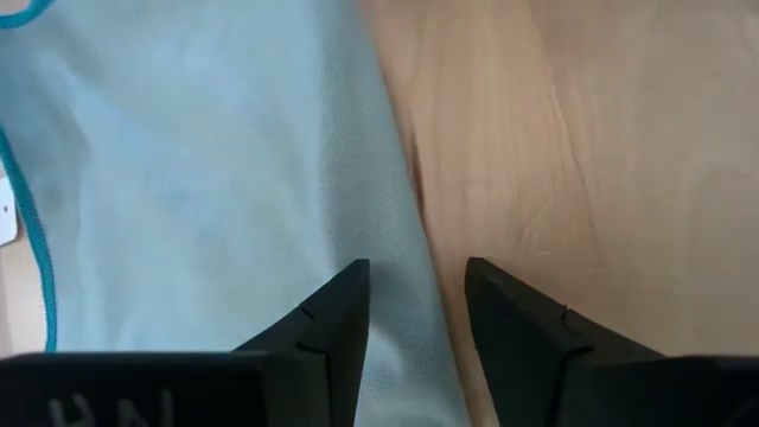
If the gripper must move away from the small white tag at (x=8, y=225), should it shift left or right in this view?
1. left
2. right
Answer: 2. right
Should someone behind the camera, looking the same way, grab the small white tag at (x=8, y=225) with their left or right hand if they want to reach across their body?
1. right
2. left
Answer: 1. right
